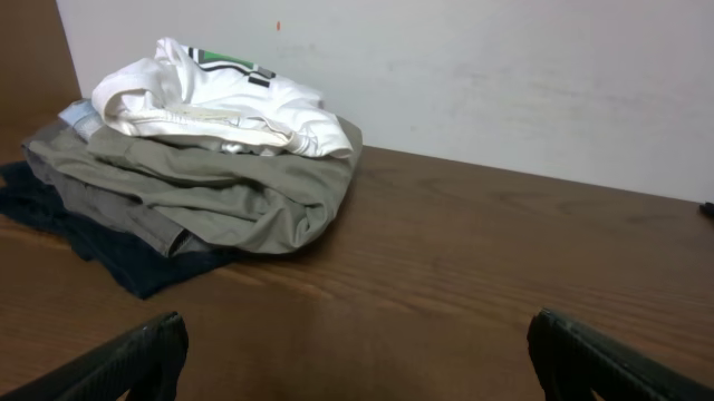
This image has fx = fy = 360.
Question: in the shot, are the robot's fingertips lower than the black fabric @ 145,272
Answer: Yes.

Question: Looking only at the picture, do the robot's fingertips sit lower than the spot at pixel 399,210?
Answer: Yes.

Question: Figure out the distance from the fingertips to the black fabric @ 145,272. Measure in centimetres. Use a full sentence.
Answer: Right now, the black fabric @ 145,272 is 27.1 cm from the gripper tips.

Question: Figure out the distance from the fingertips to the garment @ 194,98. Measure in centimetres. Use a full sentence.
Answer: Right now, the garment @ 194,98 is 37.7 cm from the gripper tips.

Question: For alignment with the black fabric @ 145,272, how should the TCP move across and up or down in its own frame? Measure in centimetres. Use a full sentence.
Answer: To line the gripper up with the black fabric @ 145,272 in its own frame, it should move 17.7 cm left and 11.2 cm down.

